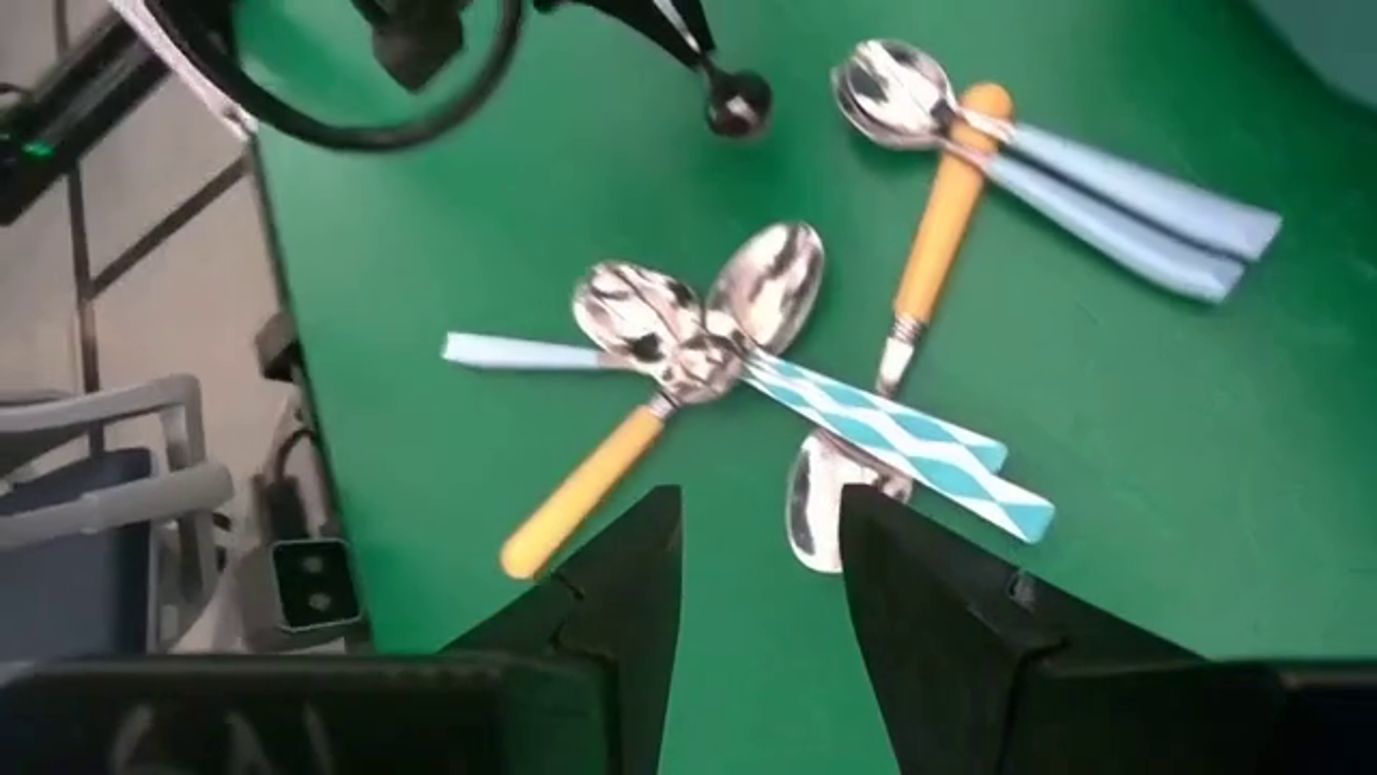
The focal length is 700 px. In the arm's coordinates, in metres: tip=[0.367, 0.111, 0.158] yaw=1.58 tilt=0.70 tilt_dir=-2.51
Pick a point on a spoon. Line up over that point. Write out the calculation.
Spoon: pixel (1216, 222)
Where the gripper would land: (918, 523)
Error right in the picture ≈ 0.098 m
Error up in the picture ≈ 0.093 m
Picture right, in the arm's axes = (cos(yaw), sin(yaw)) = (cos(1.58), sin(1.58)) = (-0.009, 1.000)
Picture up, in the arm's axes = (-sin(yaw), cos(yaw)) = (-1.000, -0.009)
Move = error right * picture right + error up * picture up = 0.098 * (-0.009, 1.000) + 0.093 * (-1.000, -0.009) = (-0.094, 0.097) m
Goal = tip + move = (0.367, 0.111) + (-0.094, 0.097) = (0.273, 0.208) m
Distance to move = sqrt((-0.094)^2 + 0.097^2) = 0.135 m
Lined up already (within 0.02 m)? 0.135 >= 0.02, so no
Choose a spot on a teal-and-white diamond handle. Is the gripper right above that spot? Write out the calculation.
Teal-and-white diamond handle: pixel (919, 444)
Where the gripper would land: (918, 523)
Error right in the picture ≈ 0.003 m
Error up in the picture ≈ 0.027 m
Picture right, in the arm's axes = (cos(yaw), sin(yaw)) = (cos(1.58), sin(1.58)) = (-0.009, 1.000)
Picture up, in the arm's axes = (-sin(yaw), cos(yaw)) = (-1.000, -0.009)
Move = error right * picture right + error up * picture up = 0.003 * (-0.009, 1.000) + 0.027 * (-1.000, -0.009) = (-0.027, 0.003) m
Goal = tip + move = (0.367, 0.111) + (-0.027, 0.003) = (0.340, 0.114) m
Distance to move = sqrt((-0.027)^2 + 0.003^2) = 0.027 m
Lined up (within 0.02 m)? 0.027 >= 0.02, so no
